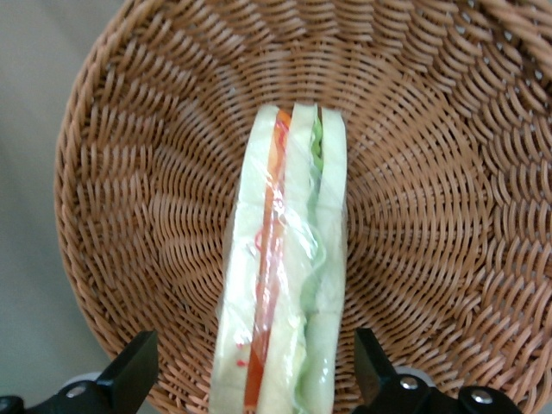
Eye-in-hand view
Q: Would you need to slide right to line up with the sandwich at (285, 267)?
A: Yes.
